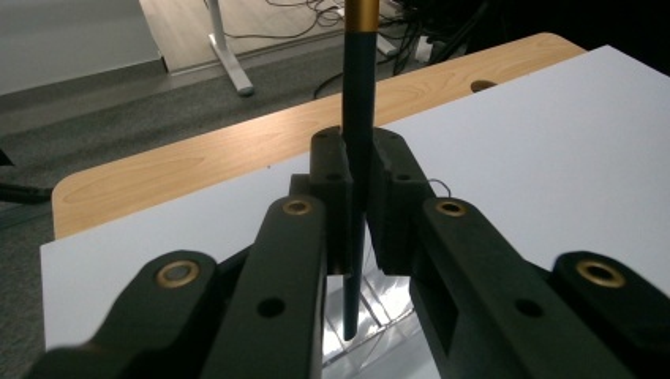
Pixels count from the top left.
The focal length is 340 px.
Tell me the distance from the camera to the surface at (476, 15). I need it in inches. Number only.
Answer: 51.4
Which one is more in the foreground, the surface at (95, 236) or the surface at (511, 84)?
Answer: surface at (95, 236)
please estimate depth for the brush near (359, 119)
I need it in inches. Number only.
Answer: 4.0
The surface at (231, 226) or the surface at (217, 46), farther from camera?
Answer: surface at (217, 46)
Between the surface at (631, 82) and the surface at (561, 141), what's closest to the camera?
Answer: surface at (561, 141)
